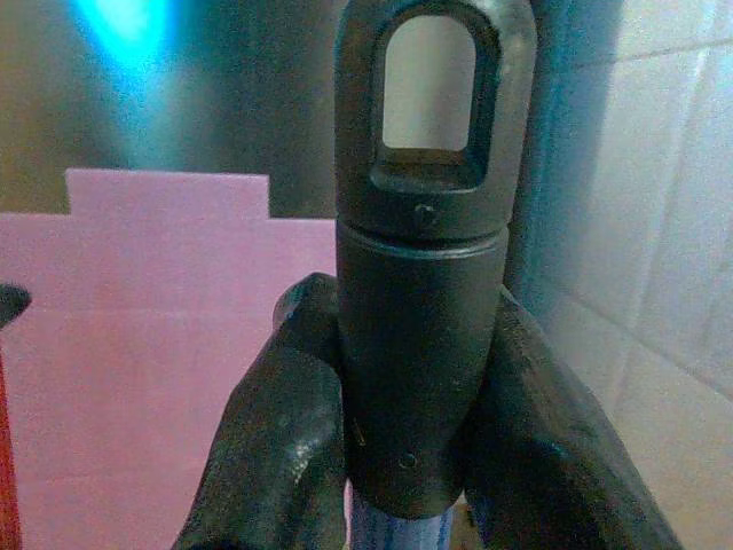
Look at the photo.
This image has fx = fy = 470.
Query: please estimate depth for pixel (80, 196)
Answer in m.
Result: around 0.327 m
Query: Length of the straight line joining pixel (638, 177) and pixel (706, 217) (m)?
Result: around 0.069 m
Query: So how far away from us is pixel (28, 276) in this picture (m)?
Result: around 0.338 m
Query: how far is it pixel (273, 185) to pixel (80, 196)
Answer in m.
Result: around 0.136 m
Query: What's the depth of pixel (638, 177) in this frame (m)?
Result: around 0.367 m
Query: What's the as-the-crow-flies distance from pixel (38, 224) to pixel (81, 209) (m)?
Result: around 0.032 m
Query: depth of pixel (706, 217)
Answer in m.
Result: around 0.311 m
